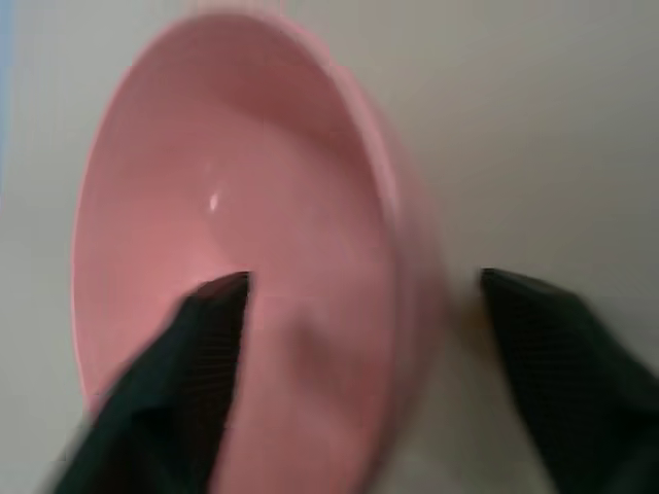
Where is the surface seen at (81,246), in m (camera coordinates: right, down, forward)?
(-0.095, -0.001, 0.154)

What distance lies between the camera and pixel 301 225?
0.13m

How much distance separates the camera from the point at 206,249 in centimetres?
15.5

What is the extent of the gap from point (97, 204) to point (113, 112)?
0.118 feet

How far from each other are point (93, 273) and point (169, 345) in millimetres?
111

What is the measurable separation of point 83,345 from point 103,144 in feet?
0.25

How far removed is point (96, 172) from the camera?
0.480 ft

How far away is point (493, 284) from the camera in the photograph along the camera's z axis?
0.09 m

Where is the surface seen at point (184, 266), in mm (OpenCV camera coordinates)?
(-56, 7, 156)

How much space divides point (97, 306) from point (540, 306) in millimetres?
155

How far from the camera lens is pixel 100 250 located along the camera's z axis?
15.6cm

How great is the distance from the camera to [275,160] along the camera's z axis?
5.25 inches

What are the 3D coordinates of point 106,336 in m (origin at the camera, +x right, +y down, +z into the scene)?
(-0.087, 0.034, 0.157)

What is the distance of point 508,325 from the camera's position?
88 millimetres

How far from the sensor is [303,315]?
127 millimetres

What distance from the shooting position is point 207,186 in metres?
0.15
